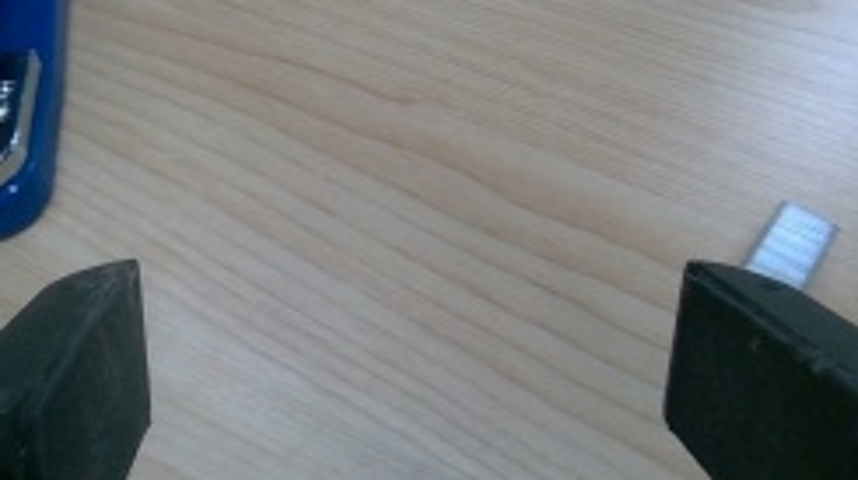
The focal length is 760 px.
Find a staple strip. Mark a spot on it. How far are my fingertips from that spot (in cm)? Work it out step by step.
Where the fingertips would meet: at (408, 313), depth ≈ 11.2 cm
Staple strip: at (793, 240), depth ≈ 16.6 cm
Ahead = object depth - fingertip depth = 16.6 - 11.2 = 5.4 cm
Right of the fingertips ≈ 8.9 cm
Down from the fingertips ≈ -1.3 cm
Total distance = sqrt(ahead^2 + right^2 + down^2) = sqrt(5.4^2 + 8.9^2 + (-1.3)^2) = 10.5 cm
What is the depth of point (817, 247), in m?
0.166
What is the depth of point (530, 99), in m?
0.205
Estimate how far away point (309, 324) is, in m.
0.167
